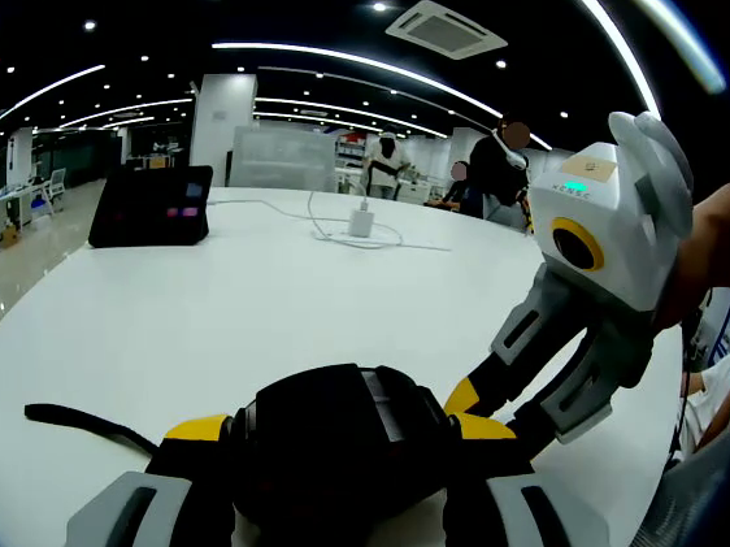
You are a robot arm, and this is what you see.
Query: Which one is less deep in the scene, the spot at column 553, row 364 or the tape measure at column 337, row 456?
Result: the tape measure at column 337, row 456
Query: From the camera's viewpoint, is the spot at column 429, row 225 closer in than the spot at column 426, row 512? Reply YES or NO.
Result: NO
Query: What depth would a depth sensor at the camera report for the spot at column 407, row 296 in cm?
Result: 35.5 cm
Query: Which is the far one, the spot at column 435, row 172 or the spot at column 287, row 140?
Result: the spot at column 435, row 172
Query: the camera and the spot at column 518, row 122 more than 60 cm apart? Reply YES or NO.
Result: YES
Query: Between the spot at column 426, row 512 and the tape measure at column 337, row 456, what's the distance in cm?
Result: 10.2 cm
